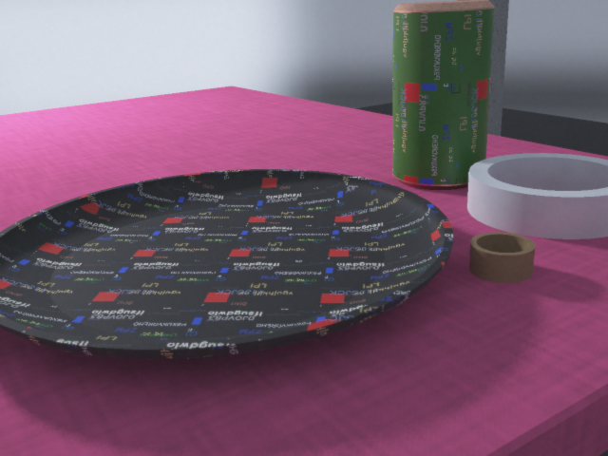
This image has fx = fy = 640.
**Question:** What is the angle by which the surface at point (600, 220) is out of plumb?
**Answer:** 0°.

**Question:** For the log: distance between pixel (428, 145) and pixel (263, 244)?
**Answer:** 147 mm.

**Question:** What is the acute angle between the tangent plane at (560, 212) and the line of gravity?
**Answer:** 0°.

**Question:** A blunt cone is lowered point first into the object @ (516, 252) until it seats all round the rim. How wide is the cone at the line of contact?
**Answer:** 24 mm.

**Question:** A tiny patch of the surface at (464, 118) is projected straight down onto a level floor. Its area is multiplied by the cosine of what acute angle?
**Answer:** 90°.

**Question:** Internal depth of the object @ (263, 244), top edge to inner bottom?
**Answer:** 15 mm.

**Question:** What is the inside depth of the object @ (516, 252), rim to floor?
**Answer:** 11 mm.

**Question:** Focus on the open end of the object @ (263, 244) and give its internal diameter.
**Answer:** 229 mm.

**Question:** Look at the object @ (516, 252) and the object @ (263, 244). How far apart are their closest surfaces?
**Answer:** 9 mm.

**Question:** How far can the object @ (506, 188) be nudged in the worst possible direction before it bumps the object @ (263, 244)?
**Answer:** 36 mm.

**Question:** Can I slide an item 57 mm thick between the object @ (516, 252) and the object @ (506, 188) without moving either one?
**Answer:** Nope.

